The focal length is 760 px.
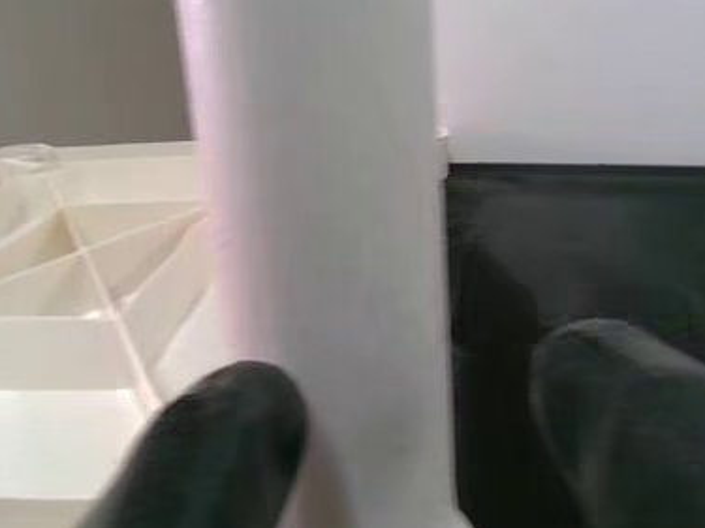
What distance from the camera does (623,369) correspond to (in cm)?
7.9

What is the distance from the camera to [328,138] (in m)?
0.094

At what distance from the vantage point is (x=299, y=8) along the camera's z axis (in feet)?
0.297

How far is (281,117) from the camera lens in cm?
9.4

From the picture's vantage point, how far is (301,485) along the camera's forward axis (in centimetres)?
10.3

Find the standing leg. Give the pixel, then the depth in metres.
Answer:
[311, 239], 0.097 metres

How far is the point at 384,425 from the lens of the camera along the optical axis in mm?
104

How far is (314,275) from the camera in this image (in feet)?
0.320

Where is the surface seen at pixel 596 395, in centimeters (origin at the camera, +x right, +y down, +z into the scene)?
(2.5, 1.4, 7.8)

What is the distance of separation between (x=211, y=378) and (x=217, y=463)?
2.1 centimetres

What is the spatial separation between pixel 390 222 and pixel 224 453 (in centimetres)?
3.9

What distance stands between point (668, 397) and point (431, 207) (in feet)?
0.140

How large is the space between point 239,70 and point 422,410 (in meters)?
0.052

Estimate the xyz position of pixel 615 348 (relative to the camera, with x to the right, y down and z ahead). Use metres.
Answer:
(0.030, 0.010, 0.085)

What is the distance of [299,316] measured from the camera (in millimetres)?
99
